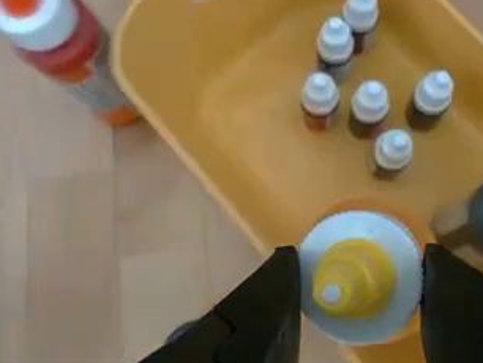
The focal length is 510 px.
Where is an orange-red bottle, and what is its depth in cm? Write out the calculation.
Position in the image: (44, 18)
Edges: (34, 65), (82, 1)
Size in pixels = sqrt((82 - 34)**2 + (65 - 1)**2) = 80 px
Actual size ~ 3.3 cm
Depth = focal length * actual size / size in pixels = 510 * 3.3 / 80 = 21.0 cm
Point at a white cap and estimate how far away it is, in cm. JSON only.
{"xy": [363, 2], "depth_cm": 24.9}
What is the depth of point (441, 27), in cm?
25.0
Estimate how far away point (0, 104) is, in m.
0.28
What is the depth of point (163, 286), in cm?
26.1
